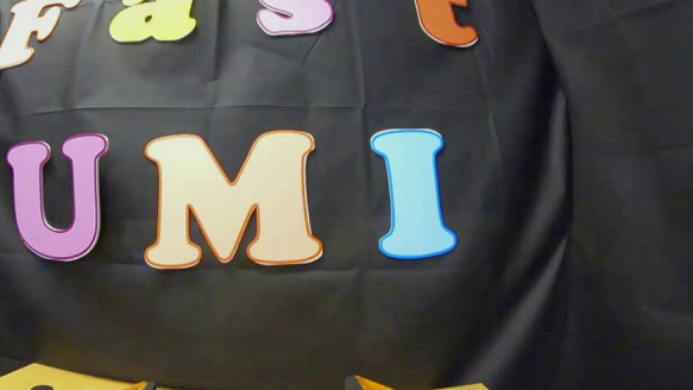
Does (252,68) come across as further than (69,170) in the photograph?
Yes

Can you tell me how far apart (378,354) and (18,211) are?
0.951m

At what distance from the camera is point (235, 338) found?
2.415 feet

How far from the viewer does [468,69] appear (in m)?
0.981

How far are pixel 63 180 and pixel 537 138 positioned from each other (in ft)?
4.028

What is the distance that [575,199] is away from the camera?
946 mm

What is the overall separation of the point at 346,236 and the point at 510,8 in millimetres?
1030

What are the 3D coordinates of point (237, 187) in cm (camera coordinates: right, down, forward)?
(-23.1, -2.0, 78.5)

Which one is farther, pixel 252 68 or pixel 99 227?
pixel 252 68

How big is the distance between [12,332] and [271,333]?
2.309ft

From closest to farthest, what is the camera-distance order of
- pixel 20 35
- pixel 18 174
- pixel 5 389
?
pixel 5 389, pixel 18 174, pixel 20 35

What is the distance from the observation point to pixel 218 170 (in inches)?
30.94

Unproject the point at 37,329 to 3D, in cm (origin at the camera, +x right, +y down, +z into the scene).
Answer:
(-74.5, 38.1, 65.5)

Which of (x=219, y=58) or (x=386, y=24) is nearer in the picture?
(x=219, y=58)

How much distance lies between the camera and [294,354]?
751mm

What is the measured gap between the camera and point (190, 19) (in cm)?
87.9

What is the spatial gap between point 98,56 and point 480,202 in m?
1.070

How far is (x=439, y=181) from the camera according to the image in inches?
34.59

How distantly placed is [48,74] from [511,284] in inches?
54.29

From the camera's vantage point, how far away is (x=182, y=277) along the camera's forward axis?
2.396ft

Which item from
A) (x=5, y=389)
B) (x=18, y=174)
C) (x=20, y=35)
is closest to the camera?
(x=5, y=389)

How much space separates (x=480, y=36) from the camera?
1.021 m

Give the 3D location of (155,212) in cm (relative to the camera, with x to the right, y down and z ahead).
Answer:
(-40.5, 3.9, 73.8)
